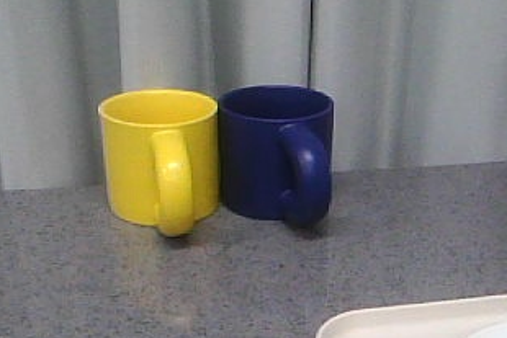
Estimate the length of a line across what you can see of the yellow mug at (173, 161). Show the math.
Actual size ≈ 8.4 cm
Opposite edges: (105, 164), (218, 160)
Size in the image = sqrt((218 - 105)^2 + (164 - 160)^2) = 113 px
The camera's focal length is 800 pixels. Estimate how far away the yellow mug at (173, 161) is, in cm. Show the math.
Distance from the camera = focal length * actual size / size in the image = 800 * 8.4 / 113 = 59.5 cm
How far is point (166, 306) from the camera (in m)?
0.503
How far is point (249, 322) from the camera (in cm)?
48.7
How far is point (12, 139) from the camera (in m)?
0.642
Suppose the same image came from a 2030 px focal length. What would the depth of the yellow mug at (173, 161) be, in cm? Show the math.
Distance from the camera = focal length * actual size / size in the image = 2030 * 8.4 / 113 = 150.9 cm
